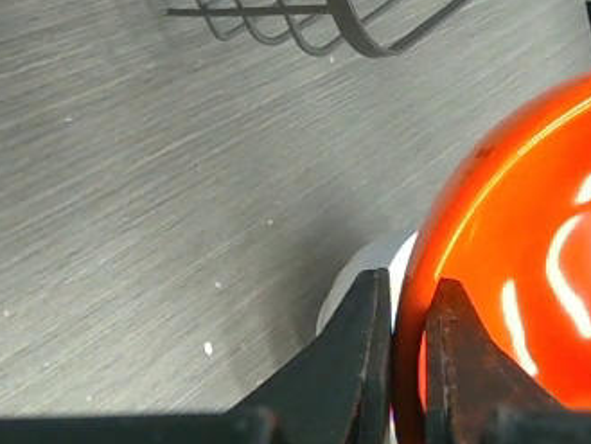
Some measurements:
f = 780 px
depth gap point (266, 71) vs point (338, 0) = 5.1 inches
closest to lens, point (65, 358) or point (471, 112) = point (65, 358)
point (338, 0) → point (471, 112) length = 11.5 inches
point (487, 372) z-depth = 3.5 inches
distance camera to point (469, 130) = 21.3 inches
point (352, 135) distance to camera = 17.7 inches
